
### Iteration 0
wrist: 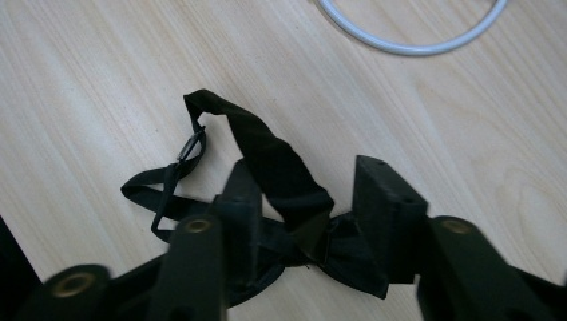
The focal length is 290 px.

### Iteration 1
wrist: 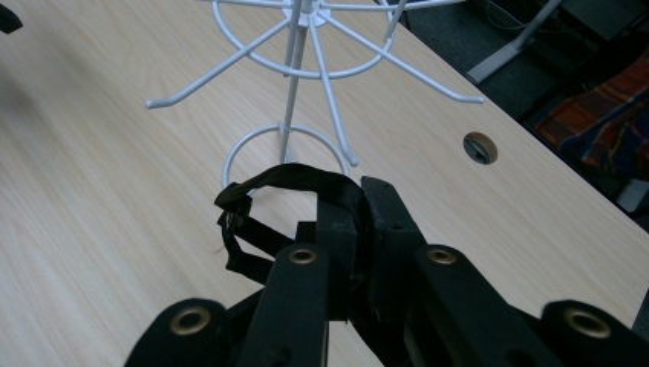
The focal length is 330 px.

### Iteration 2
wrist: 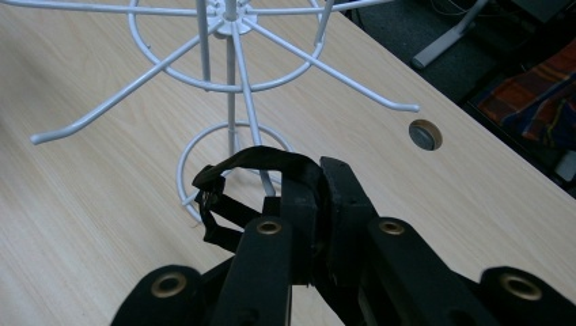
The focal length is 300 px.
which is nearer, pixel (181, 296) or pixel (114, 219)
pixel (181, 296)
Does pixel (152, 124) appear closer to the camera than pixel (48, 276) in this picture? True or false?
false
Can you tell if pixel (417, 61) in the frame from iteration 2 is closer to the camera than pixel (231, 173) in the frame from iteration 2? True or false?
false
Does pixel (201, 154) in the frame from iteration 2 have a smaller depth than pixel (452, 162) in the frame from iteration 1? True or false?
true
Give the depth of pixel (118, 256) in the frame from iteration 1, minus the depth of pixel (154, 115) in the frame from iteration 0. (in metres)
0.131 meters
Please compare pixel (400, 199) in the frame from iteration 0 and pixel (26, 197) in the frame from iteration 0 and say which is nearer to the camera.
pixel (400, 199) in the frame from iteration 0
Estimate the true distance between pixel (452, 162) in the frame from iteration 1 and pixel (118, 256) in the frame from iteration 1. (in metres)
0.373 meters
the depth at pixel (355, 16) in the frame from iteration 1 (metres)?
0.494 meters
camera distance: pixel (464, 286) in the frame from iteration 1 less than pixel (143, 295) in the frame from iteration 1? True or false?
true
